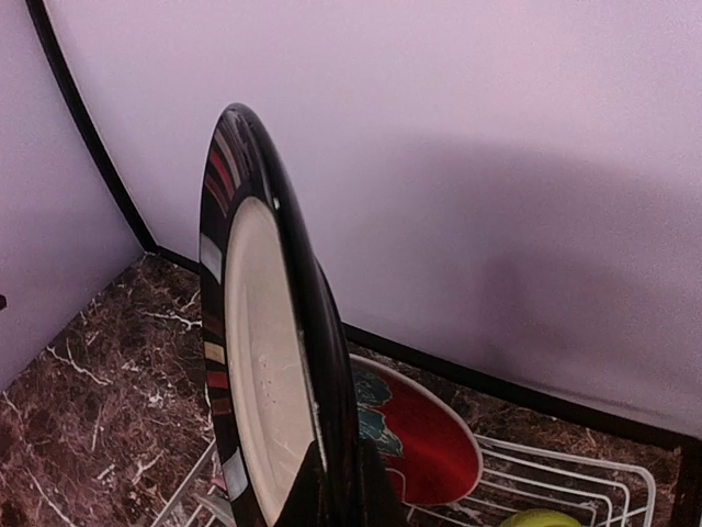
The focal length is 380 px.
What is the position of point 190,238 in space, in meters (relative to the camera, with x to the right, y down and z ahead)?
(-0.310, -0.054, 0.731)

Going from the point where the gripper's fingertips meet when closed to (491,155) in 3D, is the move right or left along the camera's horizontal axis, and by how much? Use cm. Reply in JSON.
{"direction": "right", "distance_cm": 12.1}

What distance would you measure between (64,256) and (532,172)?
0.912 metres

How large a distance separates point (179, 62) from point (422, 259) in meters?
0.390

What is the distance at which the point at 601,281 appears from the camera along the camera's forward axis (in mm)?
280

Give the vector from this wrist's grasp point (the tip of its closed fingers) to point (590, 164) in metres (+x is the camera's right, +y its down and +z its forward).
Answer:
(0.184, -0.126, 0.135)

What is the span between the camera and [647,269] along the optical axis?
244mm

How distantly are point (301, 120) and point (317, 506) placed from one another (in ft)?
1.185

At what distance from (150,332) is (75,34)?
23.49 inches

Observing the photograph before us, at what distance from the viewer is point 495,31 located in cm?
20.9

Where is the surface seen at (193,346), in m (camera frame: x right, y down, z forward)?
(-0.246, 0.136, 0.587)

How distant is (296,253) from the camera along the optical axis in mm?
84

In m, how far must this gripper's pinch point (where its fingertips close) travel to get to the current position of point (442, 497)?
0.270

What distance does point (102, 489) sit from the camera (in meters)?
0.403

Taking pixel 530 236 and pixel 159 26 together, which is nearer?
pixel 530 236

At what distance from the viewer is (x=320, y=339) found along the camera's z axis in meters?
0.078

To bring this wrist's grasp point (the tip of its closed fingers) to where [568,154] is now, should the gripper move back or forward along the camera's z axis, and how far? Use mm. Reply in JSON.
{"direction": "forward", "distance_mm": 142}

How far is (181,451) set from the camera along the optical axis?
0.442 metres

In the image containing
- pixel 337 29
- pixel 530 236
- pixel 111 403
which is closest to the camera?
pixel 337 29

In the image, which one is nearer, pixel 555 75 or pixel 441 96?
pixel 555 75

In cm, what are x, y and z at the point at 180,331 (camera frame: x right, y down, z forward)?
(-28.5, 11.7, 62.0)

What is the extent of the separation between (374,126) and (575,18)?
19.5 cm

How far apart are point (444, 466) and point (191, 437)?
0.351 metres

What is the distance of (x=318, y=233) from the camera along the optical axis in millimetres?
473

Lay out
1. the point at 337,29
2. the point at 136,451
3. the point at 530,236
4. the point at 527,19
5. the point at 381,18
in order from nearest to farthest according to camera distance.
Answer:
1. the point at 527,19
2. the point at 381,18
3. the point at 337,29
4. the point at 530,236
5. the point at 136,451

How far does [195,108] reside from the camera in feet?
1.467

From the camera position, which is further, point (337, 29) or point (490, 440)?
point (490, 440)
